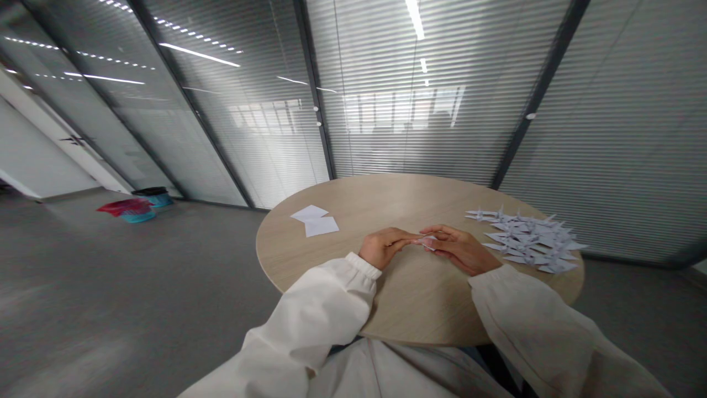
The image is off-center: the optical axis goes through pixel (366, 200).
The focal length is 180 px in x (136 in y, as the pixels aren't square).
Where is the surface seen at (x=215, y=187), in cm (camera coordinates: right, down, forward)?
(-171.7, -19.2, 200.9)

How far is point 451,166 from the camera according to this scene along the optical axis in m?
1.910

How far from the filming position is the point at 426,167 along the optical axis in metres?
1.812

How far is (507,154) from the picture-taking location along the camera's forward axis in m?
0.955

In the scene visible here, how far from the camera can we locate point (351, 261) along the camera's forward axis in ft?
0.922

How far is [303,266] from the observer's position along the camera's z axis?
36.5cm

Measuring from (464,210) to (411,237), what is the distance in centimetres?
33.9

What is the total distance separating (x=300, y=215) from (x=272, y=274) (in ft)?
0.787

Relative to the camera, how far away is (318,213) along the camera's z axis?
0.560 meters

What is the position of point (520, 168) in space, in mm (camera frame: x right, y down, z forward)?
(850, -227, 973)

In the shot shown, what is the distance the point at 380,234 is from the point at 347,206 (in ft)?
1.109

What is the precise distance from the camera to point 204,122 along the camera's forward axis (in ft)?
4.836

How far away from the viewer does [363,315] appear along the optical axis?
240mm

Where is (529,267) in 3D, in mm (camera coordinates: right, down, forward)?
(307, 170, 332)

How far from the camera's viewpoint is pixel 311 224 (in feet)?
1.647

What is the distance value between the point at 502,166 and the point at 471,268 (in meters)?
1.020

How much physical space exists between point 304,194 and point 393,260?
18.97 inches
